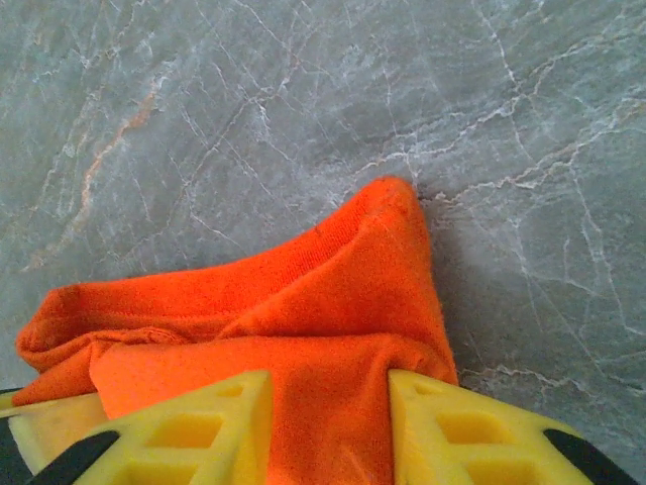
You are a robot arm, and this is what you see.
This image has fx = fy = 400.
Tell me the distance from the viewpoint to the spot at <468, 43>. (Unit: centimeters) I'd estimate 10.3 centimeters.
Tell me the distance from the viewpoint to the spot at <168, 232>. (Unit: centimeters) I'd estimate 17.5 centimeters.
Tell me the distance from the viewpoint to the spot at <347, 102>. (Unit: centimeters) I'd estimate 12.3 centimeters.
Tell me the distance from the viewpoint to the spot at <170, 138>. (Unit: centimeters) I'd estimate 16.9 centimeters.
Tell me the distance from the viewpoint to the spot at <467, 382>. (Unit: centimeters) I'd estimate 11.0 centimeters.
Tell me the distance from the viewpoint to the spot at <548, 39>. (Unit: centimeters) I'd estimate 9.4 centimeters.
